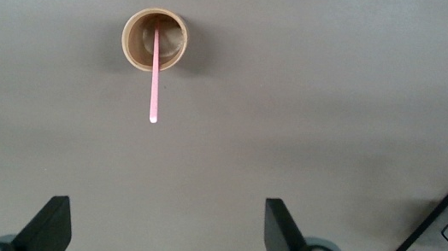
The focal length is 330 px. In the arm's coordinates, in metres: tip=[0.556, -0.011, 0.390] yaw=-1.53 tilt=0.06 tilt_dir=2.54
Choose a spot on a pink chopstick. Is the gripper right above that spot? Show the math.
Pink chopstick: pixel (153, 112)
Spot straight below the gripper: (192, 83)
Gap right in the picture ≈ -0.036 m
Gap up in the picture ≈ 0.001 m
Picture right, in the arm's axes = (cos(yaw), sin(yaw)) = (cos(-1.53), sin(-1.53)) = (0.041, -0.999)
Picture up, in the arm's axes = (-sin(yaw), cos(yaw)) = (0.999, 0.041)
Move = gap right × picture right + gap up × picture up = -0.036 × (0.041, -0.999) + 0.001 × (0.999, 0.041) = (0.000, 0.036) m
Goal = tip + move = (0.556, -0.011) + (0.000, 0.036) = (0.556, 0.025) m
Distance to move = √(0.000² + 0.036²) = 0.036 m
Lined up (within 0.02 m)? 0.036 ≥ 0.02, so no
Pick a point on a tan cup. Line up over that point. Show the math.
Tan cup: pixel (138, 39)
Spot straight below the gripper: (192, 83)
Gap right in the picture ≈ -0.076 m
Gap up in the picture ≈ 0.074 m
Picture right, in the arm's axes = (cos(yaw), sin(yaw)) = (cos(-1.53), sin(-1.53)) = (0.041, -0.999)
Picture up, in the arm's axes = (-sin(yaw), cos(yaw)) = (0.999, 0.041)
Move = gap right × picture right + gap up × picture up = -0.076 × (0.041, -0.999) + 0.074 × (0.999, 0.041) = (0.071, 0.079) m
Goal = tip + move = (0.556, -0.011) + (0.071, 0.079) = (0.627, 0.068) m
Distance to move = √(0.071² + 0.079²) = 0.106 m
Lined up already (within 0.02 m)? 0.106 ≥ 0.02, so no
